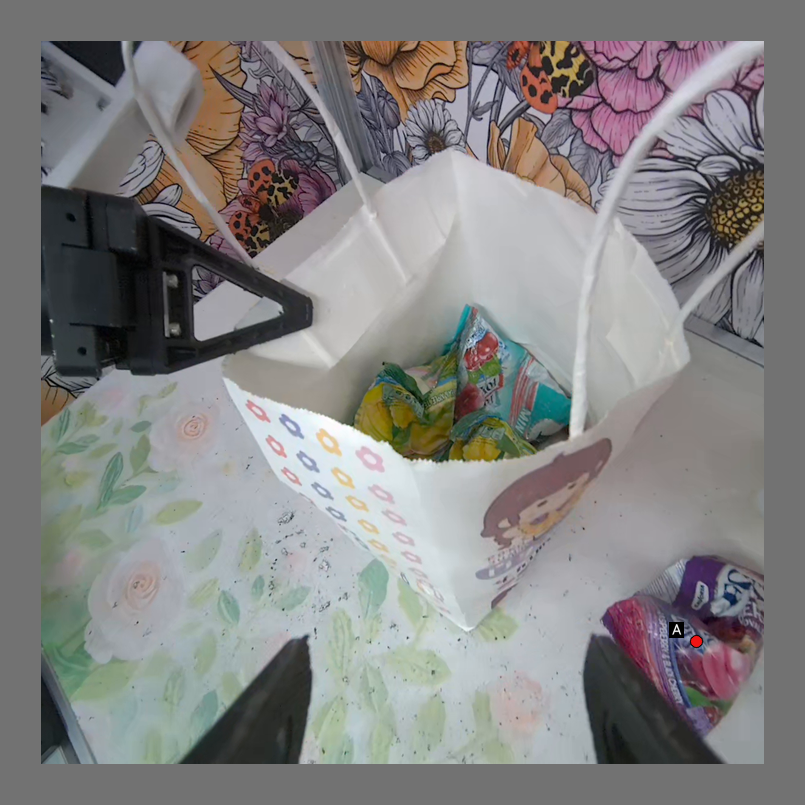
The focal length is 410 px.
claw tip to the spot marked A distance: 10.4 inches
